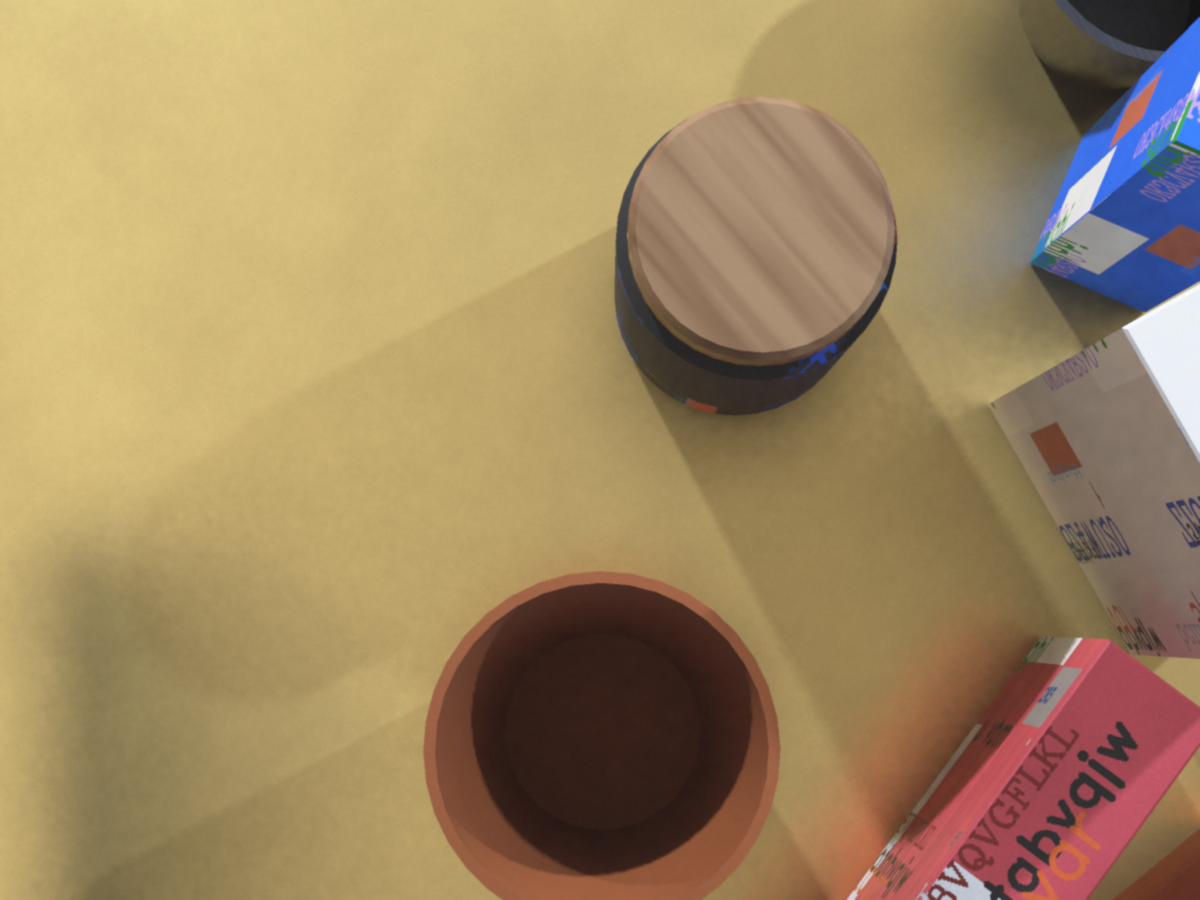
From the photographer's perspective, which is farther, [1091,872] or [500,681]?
[500,681]

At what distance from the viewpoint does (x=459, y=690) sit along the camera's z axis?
2.058 feet

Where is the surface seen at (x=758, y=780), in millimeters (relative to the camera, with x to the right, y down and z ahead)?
(41, 86, 617)

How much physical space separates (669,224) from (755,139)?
3.0 cm

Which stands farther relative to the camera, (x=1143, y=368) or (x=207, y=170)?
(x=207, y=170)

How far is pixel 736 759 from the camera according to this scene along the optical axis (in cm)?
65.0

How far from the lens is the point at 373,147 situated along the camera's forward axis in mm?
727

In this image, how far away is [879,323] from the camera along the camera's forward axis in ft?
2.371

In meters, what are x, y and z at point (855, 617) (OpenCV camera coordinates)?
(0.077, 0.050, 0.716)

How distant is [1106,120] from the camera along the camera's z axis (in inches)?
26.90

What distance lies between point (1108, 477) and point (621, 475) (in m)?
0.160

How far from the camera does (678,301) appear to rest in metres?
0.591

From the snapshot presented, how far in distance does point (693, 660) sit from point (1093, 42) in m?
0.204

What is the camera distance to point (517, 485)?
72.0 centimetres

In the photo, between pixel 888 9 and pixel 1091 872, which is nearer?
pixel 1091 872

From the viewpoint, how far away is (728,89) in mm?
728

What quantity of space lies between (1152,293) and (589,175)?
17.2 centimetres

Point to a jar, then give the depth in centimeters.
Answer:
(751, 254), 59.2 centimeters
